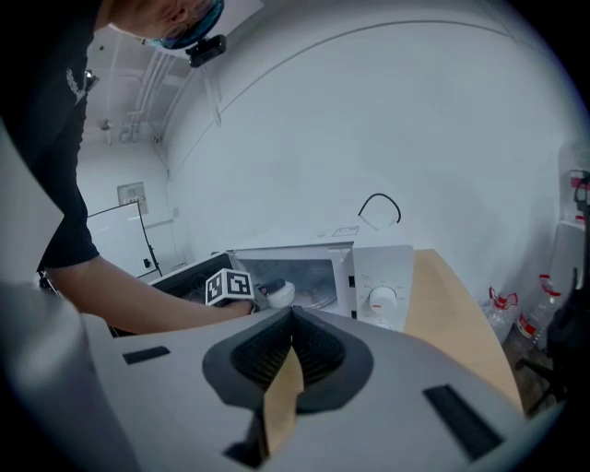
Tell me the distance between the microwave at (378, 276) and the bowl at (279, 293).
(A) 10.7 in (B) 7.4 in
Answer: (A) 10.7 in
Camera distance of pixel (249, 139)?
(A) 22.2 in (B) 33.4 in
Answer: (B) 33.4 in
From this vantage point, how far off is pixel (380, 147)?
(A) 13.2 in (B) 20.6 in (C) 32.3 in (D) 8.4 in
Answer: (B) 20.6 in
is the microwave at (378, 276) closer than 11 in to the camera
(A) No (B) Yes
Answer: (B) Yes
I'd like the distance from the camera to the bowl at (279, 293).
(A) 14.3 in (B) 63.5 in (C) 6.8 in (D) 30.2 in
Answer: (A) 14.3 in
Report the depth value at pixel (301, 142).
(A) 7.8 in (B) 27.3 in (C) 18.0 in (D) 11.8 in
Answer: (B) 27.3 in
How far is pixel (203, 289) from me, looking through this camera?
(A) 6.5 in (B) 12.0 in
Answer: (B) 12.0 in
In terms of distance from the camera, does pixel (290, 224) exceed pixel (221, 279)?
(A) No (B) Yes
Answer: (B) Yes
